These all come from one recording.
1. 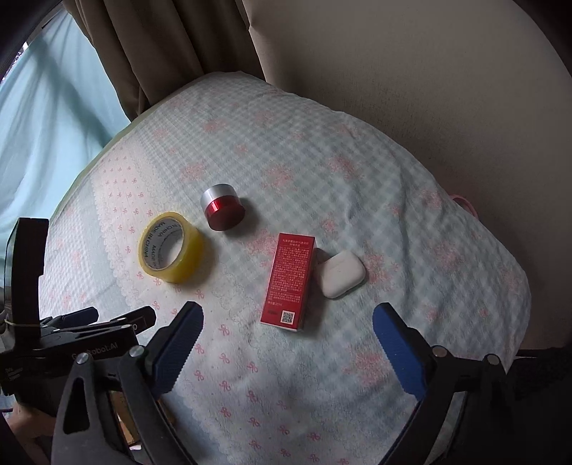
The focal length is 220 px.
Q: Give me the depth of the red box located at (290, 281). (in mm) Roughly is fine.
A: That's 234 mm.
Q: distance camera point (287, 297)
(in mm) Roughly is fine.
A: 229 mm or so.
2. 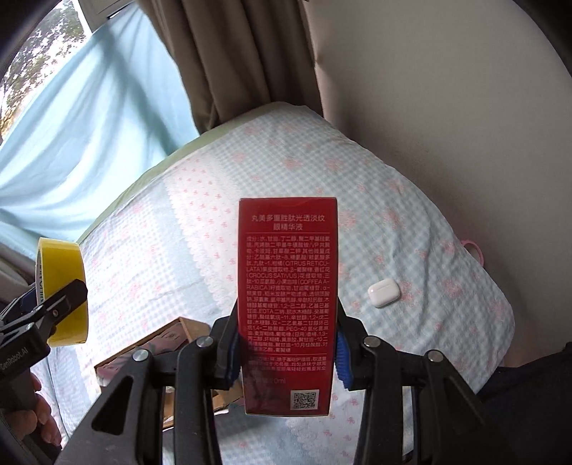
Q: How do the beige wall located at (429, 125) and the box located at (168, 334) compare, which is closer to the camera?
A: The box.
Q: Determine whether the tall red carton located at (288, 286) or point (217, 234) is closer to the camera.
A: the tall red carton located at (288, 286)
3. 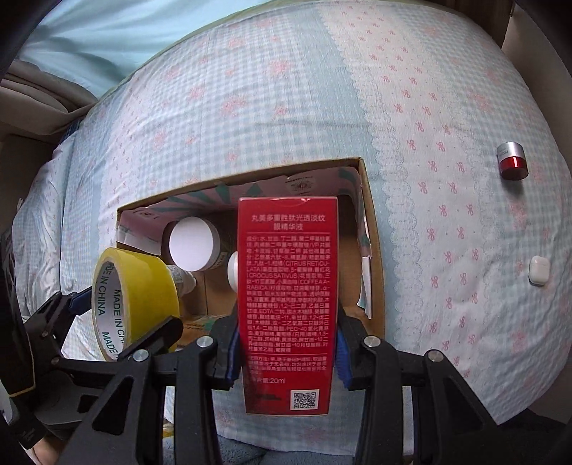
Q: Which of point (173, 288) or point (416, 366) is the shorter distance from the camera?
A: Point (416, 366).
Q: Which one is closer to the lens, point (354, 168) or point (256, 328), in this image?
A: Point (256, 328), I think.
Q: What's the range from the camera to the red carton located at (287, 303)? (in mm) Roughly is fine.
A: 89 mm from the camera.
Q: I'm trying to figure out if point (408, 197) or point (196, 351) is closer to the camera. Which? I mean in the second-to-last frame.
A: point (196, 351)
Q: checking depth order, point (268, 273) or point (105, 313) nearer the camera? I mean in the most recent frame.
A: Should be point (268, 273).
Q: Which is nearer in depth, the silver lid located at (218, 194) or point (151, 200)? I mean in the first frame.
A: The silver lid located at (218, 194) is in front.
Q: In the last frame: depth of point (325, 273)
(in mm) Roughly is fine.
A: Depth: 89 mm.
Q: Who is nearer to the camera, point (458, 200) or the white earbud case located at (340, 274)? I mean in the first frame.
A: The white earbud case located at (340, 274) is closer to the camera.
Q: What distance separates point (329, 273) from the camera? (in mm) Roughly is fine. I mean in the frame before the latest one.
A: That's 88 mm.
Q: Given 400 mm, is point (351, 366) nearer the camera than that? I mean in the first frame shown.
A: Yes.
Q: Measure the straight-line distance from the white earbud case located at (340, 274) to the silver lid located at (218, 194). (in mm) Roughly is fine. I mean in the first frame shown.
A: Estimated: 184 mm.
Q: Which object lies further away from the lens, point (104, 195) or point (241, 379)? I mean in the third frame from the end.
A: That's point (104, 195).
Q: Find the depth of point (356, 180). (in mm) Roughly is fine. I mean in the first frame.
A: It's about 303 mm away.
